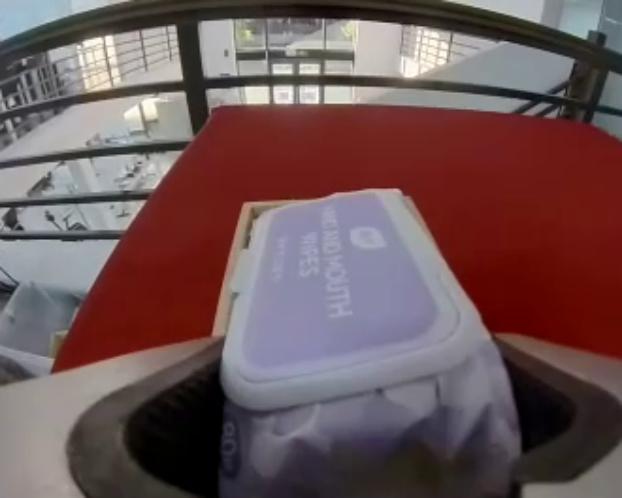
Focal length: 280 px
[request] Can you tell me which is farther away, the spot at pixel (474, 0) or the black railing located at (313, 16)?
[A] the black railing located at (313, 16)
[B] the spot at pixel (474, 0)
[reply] B
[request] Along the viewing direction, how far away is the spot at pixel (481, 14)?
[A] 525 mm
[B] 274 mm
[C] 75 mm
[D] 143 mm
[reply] A
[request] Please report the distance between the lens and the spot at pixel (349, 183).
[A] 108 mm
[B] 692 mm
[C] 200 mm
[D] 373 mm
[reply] D
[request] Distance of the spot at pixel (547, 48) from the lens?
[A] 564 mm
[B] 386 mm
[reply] A
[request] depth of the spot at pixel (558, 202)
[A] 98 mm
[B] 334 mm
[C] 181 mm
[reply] B
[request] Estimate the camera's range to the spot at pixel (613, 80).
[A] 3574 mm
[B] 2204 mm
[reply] B
